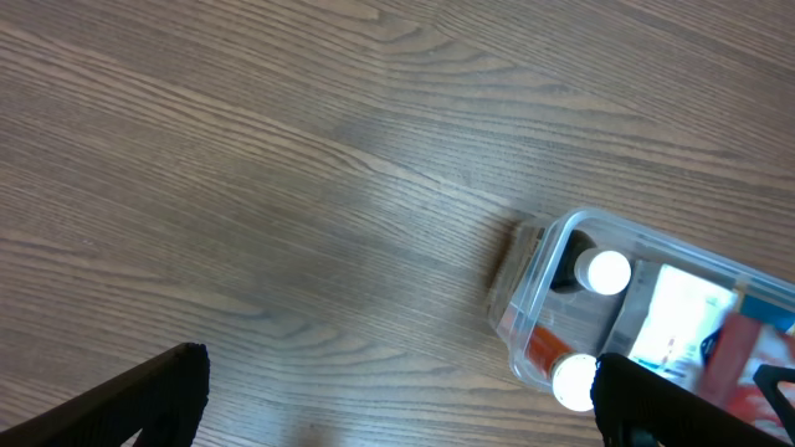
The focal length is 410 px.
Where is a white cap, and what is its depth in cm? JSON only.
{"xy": [575, 366], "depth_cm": 23.9}
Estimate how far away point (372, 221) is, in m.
0.36
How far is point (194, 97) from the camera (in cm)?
34.5
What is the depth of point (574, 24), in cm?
37.0
